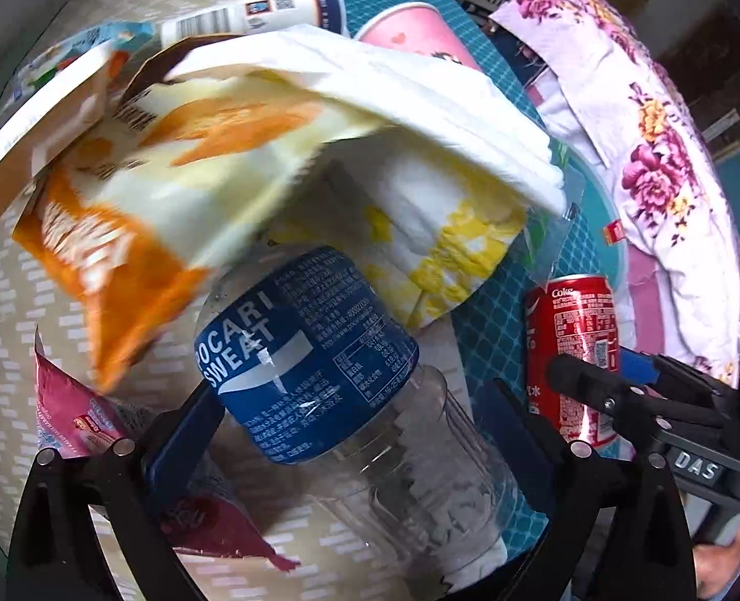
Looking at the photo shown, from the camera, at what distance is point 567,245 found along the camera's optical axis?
8.29 inches

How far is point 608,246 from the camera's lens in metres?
0.373

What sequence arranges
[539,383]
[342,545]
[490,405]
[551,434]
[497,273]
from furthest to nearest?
[497,273] → [539,383] → [342,545] → [490,405] → [551,434]

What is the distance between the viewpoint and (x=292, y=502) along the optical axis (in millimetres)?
121

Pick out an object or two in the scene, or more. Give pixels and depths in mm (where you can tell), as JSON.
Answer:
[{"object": "clear Pocari Sweat bottle", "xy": [308, 362]}, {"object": "orange-and-white snack bag", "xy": [116, 206]}, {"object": "can", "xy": [572, 331], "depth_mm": 140}]

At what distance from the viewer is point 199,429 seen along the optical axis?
7.9 cm

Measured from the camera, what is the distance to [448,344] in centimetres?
16.0

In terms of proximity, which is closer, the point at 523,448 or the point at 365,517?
the point at 523,448

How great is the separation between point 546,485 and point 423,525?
0.335 ft

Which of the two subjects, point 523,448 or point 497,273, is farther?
point 497,273

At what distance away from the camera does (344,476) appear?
0.132 meters

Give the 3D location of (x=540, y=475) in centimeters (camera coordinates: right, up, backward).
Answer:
(4.6, -4.7, -6.7)

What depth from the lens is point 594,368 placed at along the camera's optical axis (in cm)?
12.0

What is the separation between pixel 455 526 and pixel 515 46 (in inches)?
34.36

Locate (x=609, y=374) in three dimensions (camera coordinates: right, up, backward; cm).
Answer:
(11.0, -3.4, -11.3)

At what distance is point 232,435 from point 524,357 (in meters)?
0.165

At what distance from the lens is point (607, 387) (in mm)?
108

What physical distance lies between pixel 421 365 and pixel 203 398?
0.102 m
